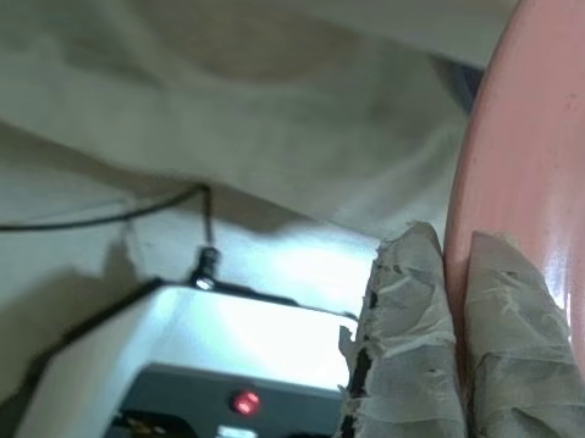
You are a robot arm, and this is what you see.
Operator: Of the surface at x=100, y=430 and the surface at x=174, y=249, which lies nearer to the camera?
Robot: the surface at x=100, y=430
Operator: Camera distance of the surface at x=185, y=325 (centimetres)? No need to be exact. Write numbers in words.
Robot: eighty-nine centimetres
Operator: Given the surface at x=115, y=233 and the surface at x=51, y=387, return the one farther from the camera.
Robot: the surface at x=115, y=233
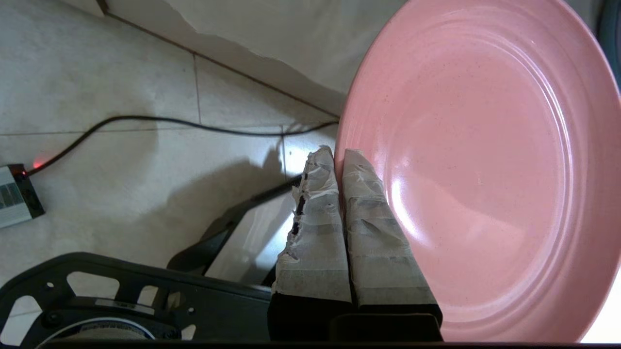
Operator: Of the surface at x=513, y=265 and the surface at x=95, y=213, which lies nearer to the camera?
Robot: the surface at x=513, y=265
Operator: Camera distance of the surface at x=524, y=29 (centimetres)? No need to be exact. Write numbers in words.
Robot: seventeen centimetres
Operator: Given the surface at x=106, y=242 and the surface at x=509, y=66, return the one farther from the camera.
Robot: the surface at x=106, y=242
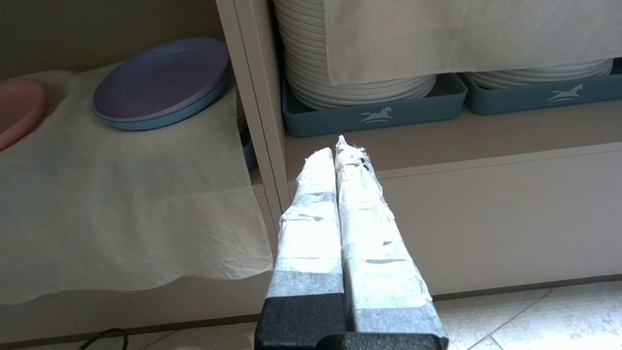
Operator: Camera distance of the surface at x=122, y=309 (centimetres)? No need to be exact. Write numbers in words.
Robot: sixty-three centimetres
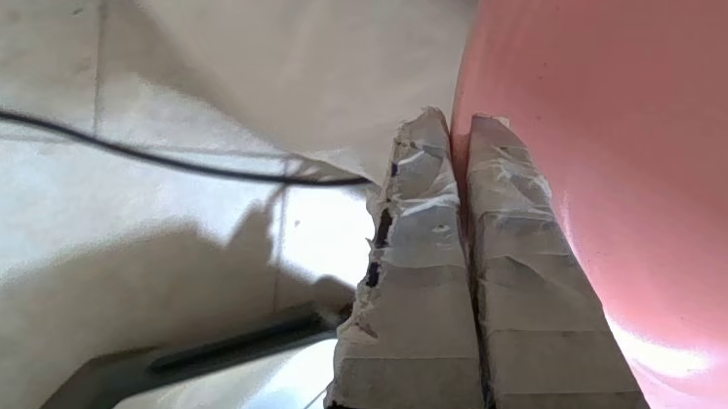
Operator: Camera distance of the surface at x=496, y=65 (centimetres)? No need to be exact. Write numbers in words.
Robot: fifteen centimetres
